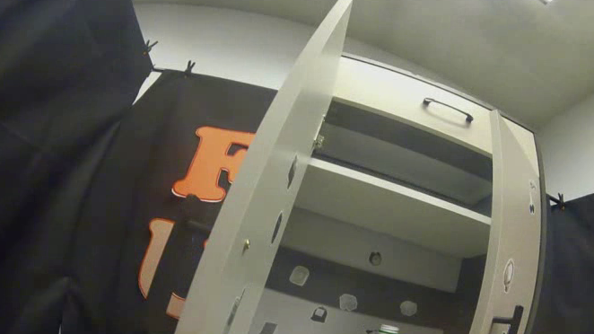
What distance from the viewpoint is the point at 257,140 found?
0.196 metres

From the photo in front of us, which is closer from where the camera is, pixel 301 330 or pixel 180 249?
pixel 301 330

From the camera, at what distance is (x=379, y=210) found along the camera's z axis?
22.31 inches

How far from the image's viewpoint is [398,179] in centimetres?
74.4

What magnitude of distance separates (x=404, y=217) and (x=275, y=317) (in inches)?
15.58

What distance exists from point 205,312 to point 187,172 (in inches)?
32.10

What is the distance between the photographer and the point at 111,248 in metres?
0.732

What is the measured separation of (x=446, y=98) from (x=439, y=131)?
0.126 metres

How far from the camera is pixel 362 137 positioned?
0.651 m

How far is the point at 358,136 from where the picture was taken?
0.654 metres

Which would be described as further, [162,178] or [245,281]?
[162,178]

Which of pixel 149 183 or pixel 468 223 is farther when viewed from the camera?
pixel 149 183

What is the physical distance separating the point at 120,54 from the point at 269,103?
615 millimetres

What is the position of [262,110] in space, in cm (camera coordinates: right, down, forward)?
(-12.6, -23.7, 103.3)

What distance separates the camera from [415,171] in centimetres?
68.6

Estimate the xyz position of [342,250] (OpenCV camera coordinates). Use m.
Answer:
(0.113, 0.232, 0.677)

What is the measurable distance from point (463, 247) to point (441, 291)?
0.162 m

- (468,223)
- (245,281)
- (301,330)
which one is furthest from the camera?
(301,330)

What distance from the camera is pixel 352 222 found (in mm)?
687

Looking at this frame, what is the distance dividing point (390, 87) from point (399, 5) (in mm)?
1465

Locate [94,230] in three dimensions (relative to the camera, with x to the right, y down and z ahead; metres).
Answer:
(-0.638, 0.191, 0.716)

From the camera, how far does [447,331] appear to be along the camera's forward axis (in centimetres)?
55.1

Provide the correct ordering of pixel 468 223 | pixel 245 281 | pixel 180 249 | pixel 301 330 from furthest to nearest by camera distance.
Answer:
pixel 180 249
pixel 301 330
pixel 468 223
pixel 245 281
